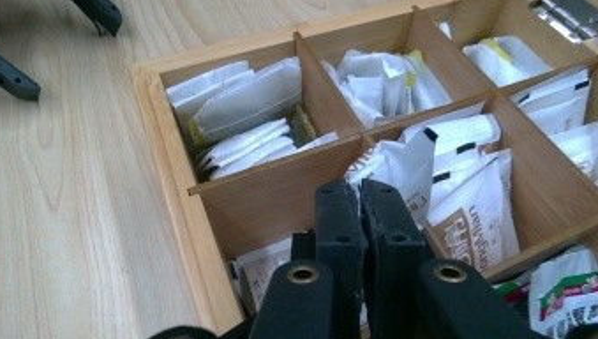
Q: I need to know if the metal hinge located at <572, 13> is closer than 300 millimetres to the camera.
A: Yes
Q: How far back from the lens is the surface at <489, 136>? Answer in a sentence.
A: The camera is 171 millimetres from the surface at <489, 136>.
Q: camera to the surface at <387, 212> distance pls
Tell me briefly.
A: Roughly 86 millimetres.
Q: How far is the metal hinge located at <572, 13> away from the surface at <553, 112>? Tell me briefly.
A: approx 67 millimetres
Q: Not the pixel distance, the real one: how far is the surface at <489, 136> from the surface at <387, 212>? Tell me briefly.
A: Approximately 111 millimetres.
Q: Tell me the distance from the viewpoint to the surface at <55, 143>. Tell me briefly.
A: Approximately 250 millimetres.
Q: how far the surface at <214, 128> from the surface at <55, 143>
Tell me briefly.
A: Roughly 126 millimetres.
